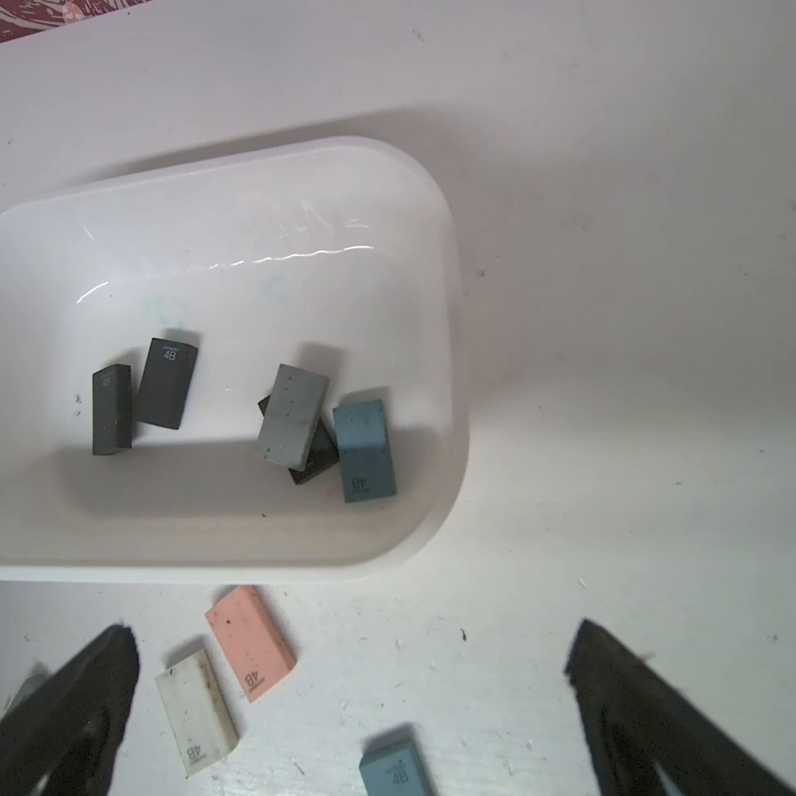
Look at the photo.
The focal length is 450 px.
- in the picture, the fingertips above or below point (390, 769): Above.
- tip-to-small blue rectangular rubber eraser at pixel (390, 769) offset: Right by 0.016 meters, down by 0.133 meters and forward by 0.042 meters.
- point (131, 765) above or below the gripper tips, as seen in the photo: Below.
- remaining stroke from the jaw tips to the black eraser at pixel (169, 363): 0.163 meters.
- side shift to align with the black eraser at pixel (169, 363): Left by 0.101 meters.
